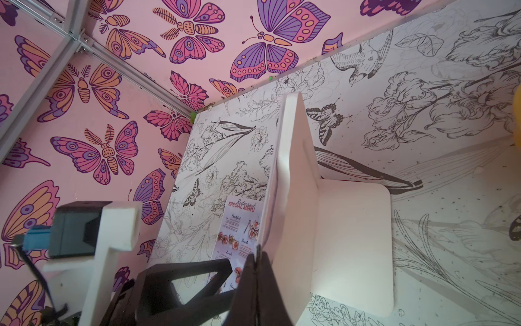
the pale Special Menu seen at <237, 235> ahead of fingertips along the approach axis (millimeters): 216
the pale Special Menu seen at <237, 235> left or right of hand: left
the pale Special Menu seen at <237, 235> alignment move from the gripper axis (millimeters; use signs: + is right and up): [-40, -219]
